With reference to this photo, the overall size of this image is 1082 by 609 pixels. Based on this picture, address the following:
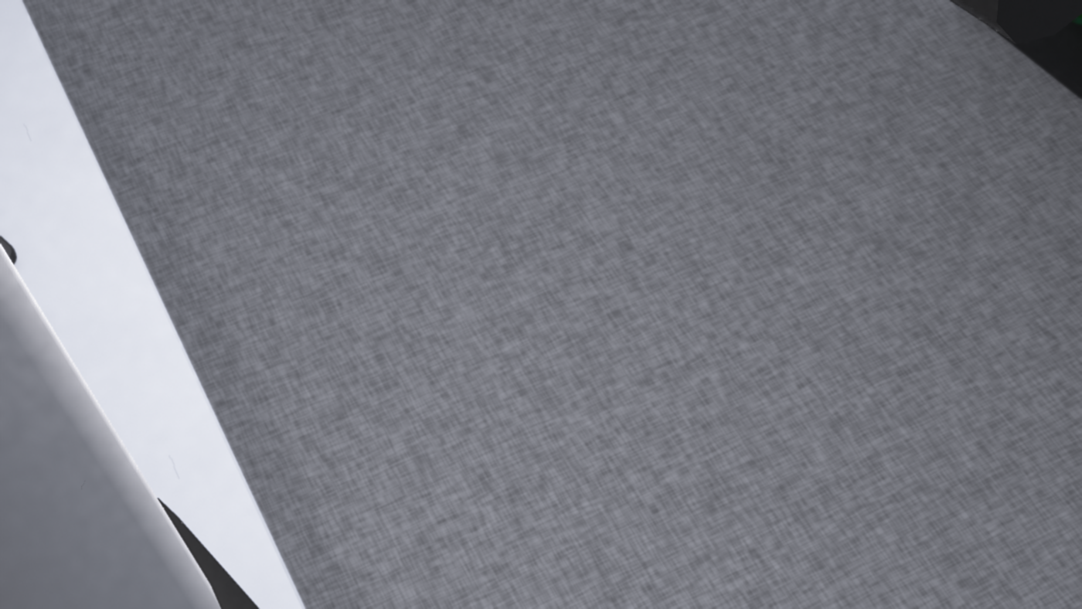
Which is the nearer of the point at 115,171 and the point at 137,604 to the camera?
the point at 137,604

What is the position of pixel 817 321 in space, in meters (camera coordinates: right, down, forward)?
(0.304, 0.018, 1.867)

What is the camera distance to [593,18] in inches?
85.02

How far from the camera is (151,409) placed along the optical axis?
106.4cm

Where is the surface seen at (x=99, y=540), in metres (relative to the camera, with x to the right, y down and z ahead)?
(-0.151, 0.081, 0.578)

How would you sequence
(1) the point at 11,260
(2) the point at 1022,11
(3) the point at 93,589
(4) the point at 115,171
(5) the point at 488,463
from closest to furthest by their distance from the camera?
(2) the point at 1022,11
(3) the point at 93,589
(1) the point at 11,260
(5) the point at 488,463
(4) the point at 115,171

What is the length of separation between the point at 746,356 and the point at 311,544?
1.667 ft

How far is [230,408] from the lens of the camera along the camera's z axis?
180.6cm

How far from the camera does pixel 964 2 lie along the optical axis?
48.9cm

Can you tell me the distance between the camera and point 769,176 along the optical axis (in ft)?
6.545

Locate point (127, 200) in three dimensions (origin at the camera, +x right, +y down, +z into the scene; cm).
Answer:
(-48.5, -12.2, 198.4)

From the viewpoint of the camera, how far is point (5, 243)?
113.6 cm

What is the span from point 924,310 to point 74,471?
1.445 meters

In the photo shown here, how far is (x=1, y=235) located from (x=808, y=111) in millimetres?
1156

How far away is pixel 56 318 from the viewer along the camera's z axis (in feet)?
3.633

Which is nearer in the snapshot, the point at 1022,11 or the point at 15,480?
the point at 1022,11

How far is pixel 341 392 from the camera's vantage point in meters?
1.816

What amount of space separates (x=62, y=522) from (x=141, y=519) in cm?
5.6

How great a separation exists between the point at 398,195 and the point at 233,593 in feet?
4.181

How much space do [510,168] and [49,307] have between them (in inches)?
37.50

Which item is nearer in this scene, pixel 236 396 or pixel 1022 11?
pixel 1022 11

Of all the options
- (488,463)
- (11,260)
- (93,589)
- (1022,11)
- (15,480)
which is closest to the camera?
(1022,11)

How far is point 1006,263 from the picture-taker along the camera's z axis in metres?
1.913
